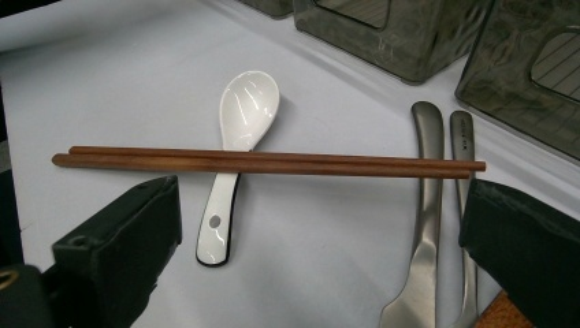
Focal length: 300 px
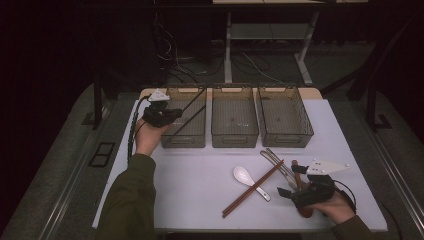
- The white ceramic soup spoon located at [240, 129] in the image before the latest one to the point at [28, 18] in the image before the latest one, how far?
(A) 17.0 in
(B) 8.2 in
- A
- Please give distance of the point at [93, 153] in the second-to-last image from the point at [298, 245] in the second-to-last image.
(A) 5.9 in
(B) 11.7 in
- A
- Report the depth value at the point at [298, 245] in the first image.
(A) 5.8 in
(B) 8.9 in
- A
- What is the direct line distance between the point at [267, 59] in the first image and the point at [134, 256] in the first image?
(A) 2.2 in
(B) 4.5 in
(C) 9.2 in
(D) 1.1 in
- C
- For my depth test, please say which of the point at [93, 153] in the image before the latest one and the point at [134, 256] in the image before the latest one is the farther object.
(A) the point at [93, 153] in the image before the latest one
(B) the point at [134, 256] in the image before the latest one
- A
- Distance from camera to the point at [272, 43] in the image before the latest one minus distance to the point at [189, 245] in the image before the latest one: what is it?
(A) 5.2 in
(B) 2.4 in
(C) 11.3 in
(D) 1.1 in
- A
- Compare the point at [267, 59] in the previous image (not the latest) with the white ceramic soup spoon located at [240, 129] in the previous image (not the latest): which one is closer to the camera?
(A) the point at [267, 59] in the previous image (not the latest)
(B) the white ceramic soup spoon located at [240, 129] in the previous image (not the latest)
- B
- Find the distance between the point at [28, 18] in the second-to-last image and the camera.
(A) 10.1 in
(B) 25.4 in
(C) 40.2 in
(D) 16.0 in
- D
